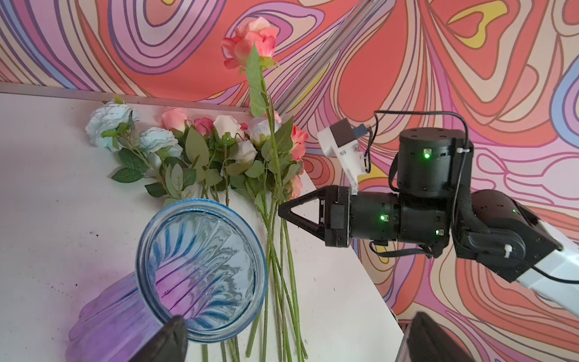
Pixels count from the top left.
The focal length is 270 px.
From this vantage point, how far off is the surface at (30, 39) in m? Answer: Roughly 0.384 m from the viewpoint.
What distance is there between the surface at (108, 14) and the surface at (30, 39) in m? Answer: Close to 0.106 m.
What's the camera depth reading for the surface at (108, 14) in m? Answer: 0.415 m.
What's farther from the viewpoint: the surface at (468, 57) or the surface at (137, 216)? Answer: The surface at (468, 57) lies farther out.
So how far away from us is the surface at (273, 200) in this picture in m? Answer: I'd estimate 0.578 m.
